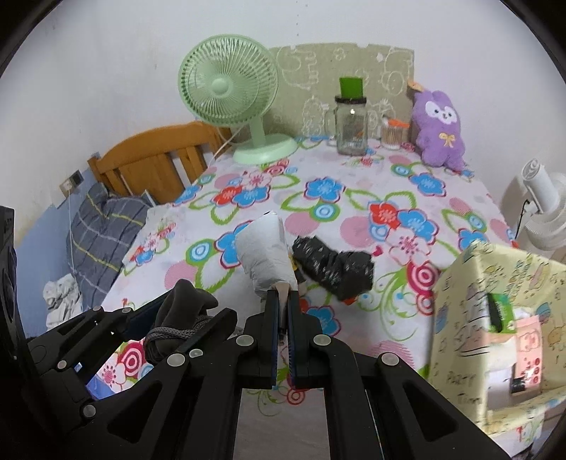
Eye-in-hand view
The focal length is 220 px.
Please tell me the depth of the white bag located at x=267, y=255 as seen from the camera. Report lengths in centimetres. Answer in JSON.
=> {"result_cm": 13.1}
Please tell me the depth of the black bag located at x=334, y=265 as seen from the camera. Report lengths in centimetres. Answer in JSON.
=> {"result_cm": 23.1}
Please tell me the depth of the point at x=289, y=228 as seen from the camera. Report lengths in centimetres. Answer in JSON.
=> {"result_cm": 32.5}
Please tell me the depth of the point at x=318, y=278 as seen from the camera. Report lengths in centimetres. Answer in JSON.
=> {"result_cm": 24.0}
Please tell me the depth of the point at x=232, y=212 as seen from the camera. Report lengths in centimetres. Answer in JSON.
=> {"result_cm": 37.6}
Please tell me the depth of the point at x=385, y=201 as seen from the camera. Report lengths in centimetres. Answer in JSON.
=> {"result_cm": 33.4}
